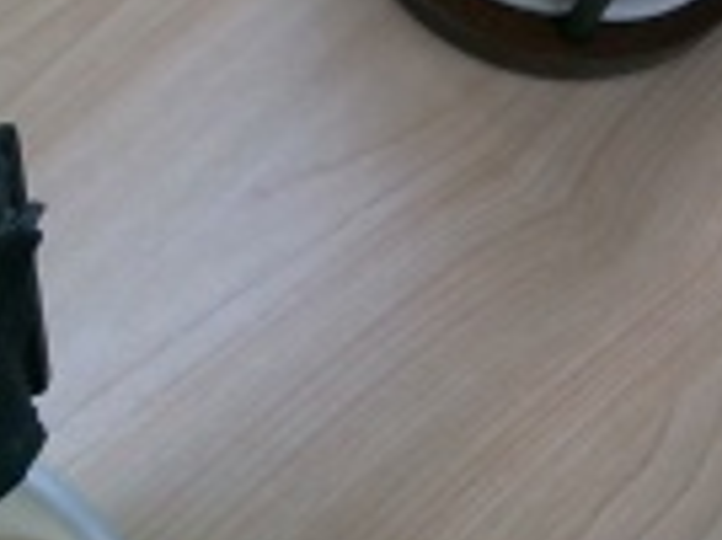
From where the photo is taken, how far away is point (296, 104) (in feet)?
0.848

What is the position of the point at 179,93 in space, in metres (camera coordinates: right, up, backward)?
(-0.039, 0.039, -0.258)

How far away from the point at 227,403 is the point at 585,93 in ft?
0.346

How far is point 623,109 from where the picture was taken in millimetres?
263

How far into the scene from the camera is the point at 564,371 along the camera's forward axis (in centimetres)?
24.8

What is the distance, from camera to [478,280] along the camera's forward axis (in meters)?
0.252

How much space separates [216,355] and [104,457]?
0.095ft

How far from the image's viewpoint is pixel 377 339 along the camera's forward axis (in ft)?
0.811

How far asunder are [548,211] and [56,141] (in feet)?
0.353

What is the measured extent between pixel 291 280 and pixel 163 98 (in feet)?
0.163

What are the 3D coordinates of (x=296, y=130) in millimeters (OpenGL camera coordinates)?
(-13, 31, -257)

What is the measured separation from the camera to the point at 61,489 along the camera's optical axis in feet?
0.774

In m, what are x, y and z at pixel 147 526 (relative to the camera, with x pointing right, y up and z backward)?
(-0.041, -0.049, -0.237)

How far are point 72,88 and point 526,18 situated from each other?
10.1cm

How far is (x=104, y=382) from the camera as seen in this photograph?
243mm

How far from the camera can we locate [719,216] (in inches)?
10.16

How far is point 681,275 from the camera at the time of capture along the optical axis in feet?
0.835
